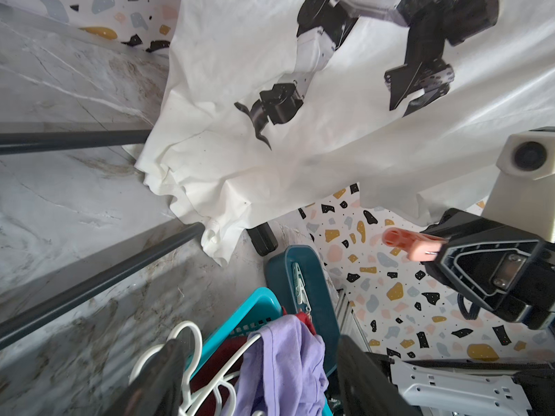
Tell me if the spot at (x=514, y=331) is nearer to the camera than 15 in. Return a boolean. False
Tell me if the spot at (x=28, y=132) is nearer to the camera than 7 in. Return a boolean. False
Tell me if the spot at (x=523, y=215) is nearer to the camera than 5.5 in. Return a boolean. False
Tell me if the spot at (x=259, y=347) is nearer to the camera than 30 in. Return a boolean. True
Tell me if the spot at (x=51, y=358) is nearer to the camera than 5 in. Return a boolean. False
Tell me if the spot at (x=373, y=382) is nearer to the camera than 1 in. Return a boolean. False
Please report the distance between the lens and the spot at (x=364, y=70). Answer in inches. Just the number. 11.5
How far is the spot at (x=51, y=358) from the spot at (x=364, y=70) (inches)? Just the number. 17.2
